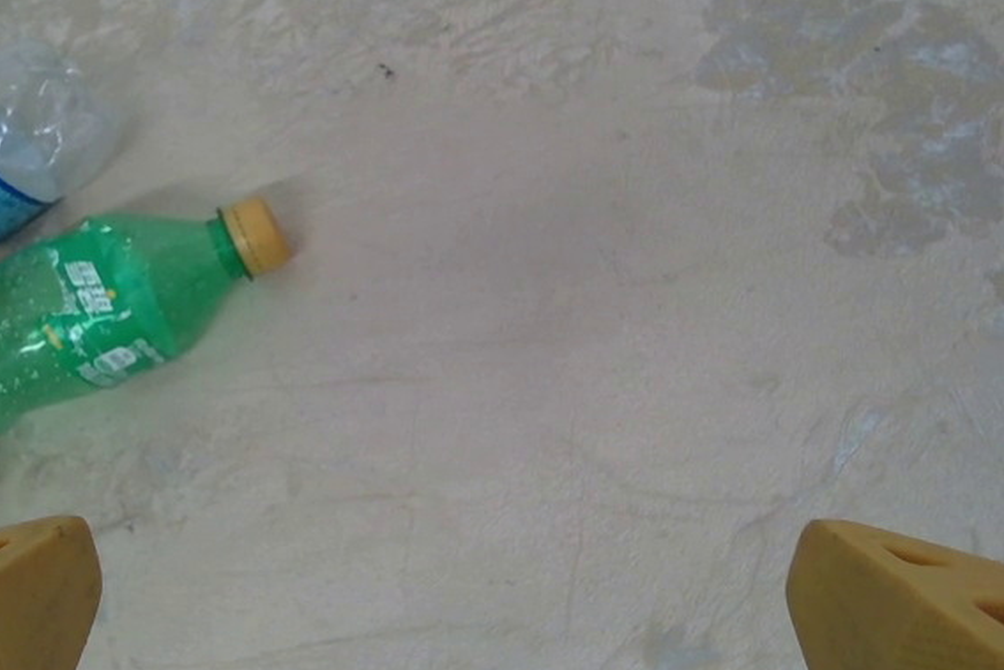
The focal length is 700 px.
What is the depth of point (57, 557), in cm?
8.6
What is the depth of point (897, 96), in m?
0.260
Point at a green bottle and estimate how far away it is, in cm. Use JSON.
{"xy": [98, 304], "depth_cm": 24.8}
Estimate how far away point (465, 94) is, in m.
0.301
